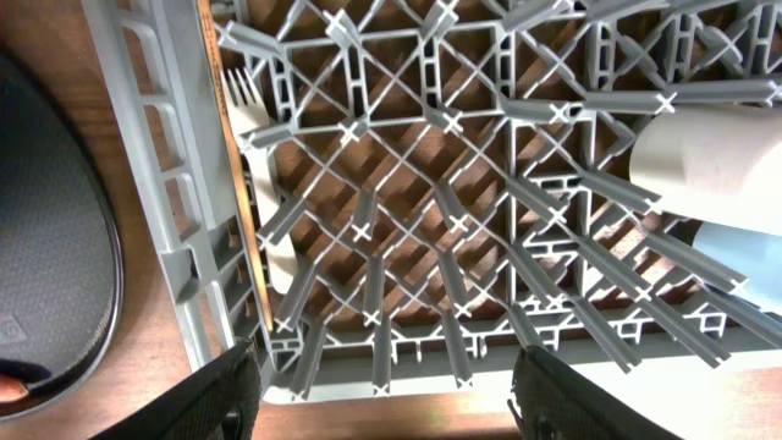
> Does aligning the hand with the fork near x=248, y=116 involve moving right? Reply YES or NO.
NO
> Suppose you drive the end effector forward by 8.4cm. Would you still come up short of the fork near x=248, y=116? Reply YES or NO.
YES
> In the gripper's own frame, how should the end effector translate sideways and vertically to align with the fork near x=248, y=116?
left by 9.2cm, then up by 2.5cm
